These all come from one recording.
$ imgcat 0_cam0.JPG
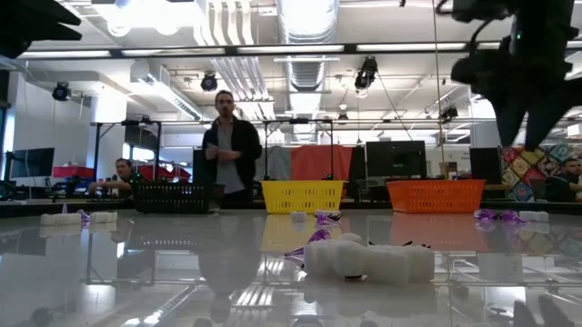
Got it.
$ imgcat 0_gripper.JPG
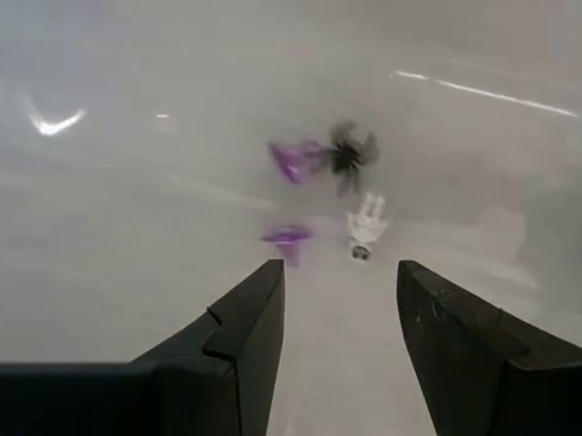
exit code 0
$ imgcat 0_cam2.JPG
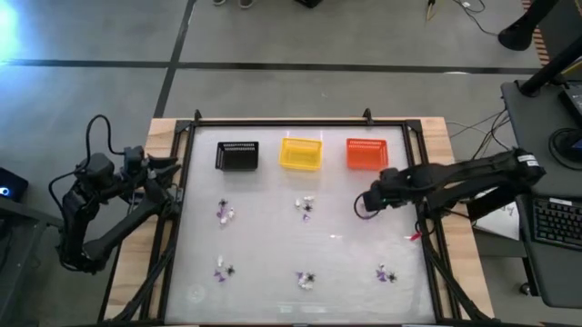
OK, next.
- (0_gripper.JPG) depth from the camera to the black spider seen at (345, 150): 7.6 in
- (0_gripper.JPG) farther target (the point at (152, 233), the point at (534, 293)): the point at (152, 233)
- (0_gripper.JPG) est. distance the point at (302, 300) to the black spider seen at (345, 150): 3.2 in
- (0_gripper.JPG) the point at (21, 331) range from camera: 10.0 in
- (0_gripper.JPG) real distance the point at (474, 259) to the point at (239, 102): 5.5 in
